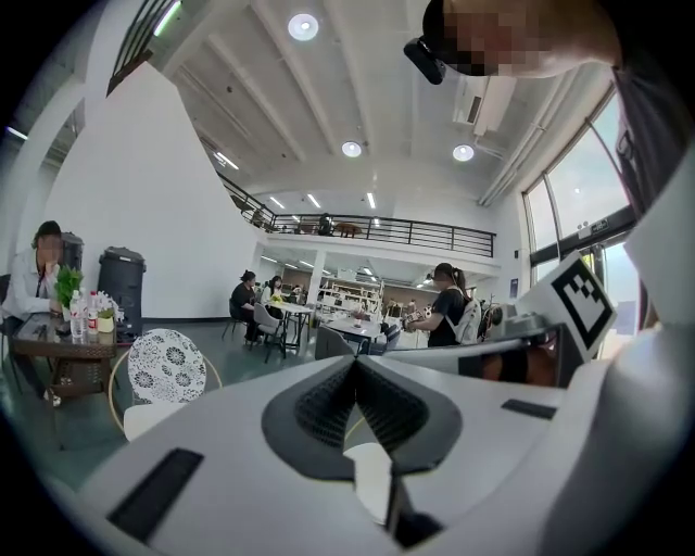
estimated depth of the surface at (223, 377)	1.38 meters
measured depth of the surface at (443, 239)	4.37 meters
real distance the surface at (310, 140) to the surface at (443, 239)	5.22 meters
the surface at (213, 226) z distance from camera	2.41 meters
